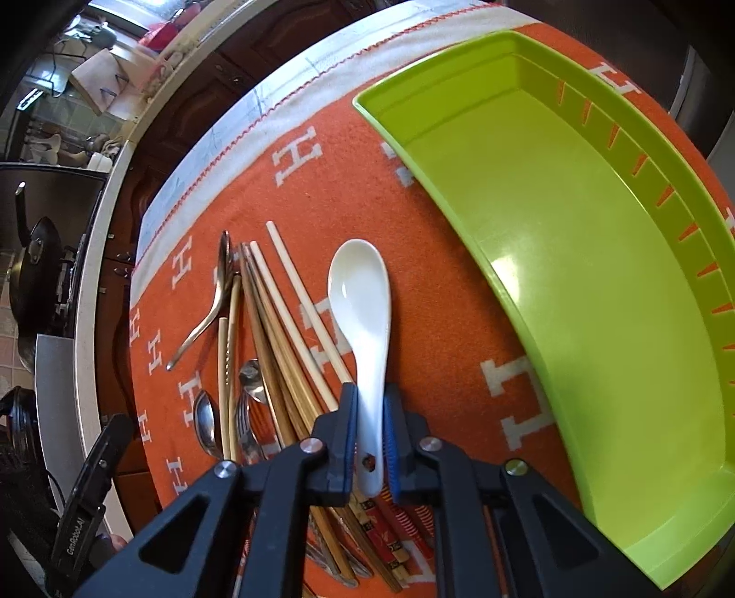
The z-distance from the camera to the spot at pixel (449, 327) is 13.0 centimetres.
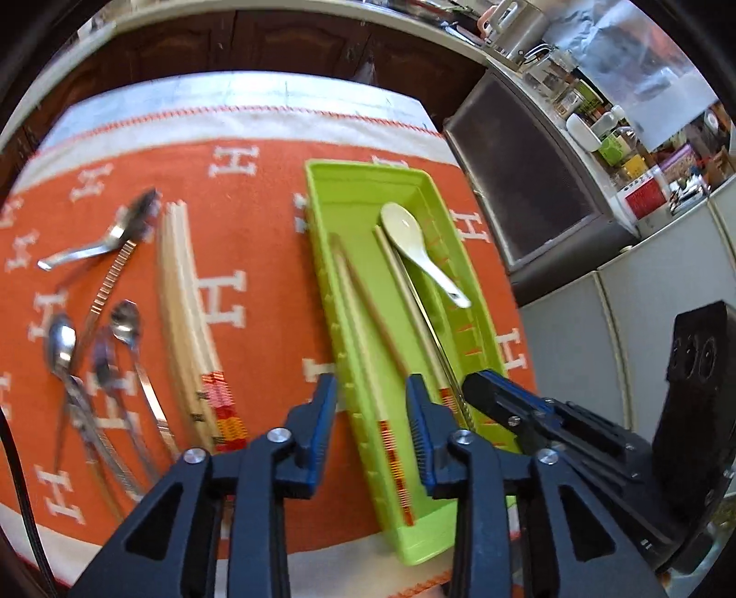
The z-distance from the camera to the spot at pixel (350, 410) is 18.6 centimetres.
